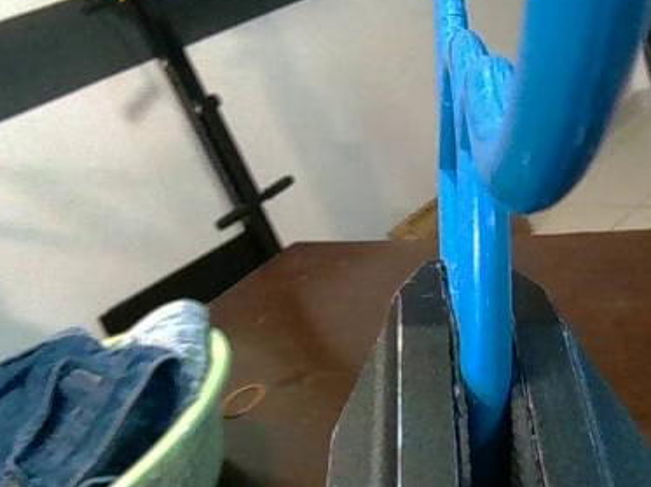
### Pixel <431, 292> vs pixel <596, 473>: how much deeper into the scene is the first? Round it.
Roughly 2 centimetres.

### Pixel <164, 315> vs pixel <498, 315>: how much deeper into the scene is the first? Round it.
Roughly 49 centimetres.

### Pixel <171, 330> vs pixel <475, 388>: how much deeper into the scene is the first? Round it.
Roughly 48 centimetres.

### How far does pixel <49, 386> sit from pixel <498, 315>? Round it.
Roughly 52 centimetres.

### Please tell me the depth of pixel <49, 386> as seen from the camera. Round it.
Roughly 54 centimetres.

